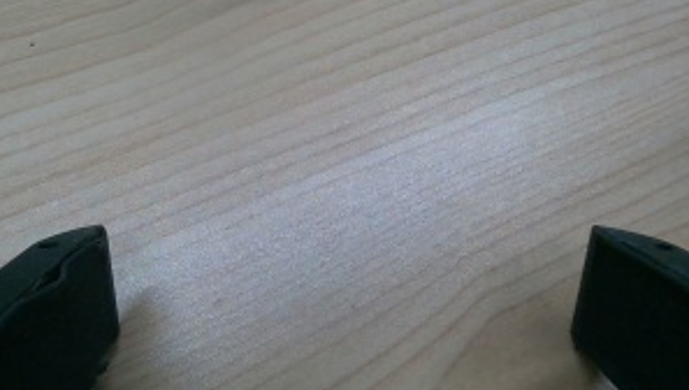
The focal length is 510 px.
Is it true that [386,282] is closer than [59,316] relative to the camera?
No

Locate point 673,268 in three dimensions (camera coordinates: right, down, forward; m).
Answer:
(0.045, 0.010, 0.073)

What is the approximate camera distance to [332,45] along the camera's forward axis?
0.136m

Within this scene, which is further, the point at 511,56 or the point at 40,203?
the point at 511,56

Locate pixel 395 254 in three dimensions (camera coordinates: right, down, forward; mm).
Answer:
(11, 13, 109)

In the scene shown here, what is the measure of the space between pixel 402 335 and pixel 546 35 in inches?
3.69

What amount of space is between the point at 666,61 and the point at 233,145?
4.56 inches

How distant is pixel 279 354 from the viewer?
3.78 inches

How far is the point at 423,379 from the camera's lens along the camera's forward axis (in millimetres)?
96

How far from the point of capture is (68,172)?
11.1 cm

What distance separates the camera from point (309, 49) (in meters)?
0.135

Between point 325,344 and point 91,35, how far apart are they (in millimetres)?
103

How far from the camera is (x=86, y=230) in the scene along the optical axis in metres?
0.079

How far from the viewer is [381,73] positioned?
133 millimetres

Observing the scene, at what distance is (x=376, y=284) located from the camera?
105 millimetres

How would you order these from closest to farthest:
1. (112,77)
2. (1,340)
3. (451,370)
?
(1,340) → (451,370) → (112,77)

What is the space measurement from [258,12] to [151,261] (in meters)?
0.076

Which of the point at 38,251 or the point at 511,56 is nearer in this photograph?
the point at 38,251

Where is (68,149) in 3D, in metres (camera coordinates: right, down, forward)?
(-0.066, -0.011, 0.114)

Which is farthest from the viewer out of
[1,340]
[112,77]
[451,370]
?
[112,77]

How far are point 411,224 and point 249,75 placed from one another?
5.6 centimetres

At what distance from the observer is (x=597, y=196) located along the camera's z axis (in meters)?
0.120

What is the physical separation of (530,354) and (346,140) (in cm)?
6.1
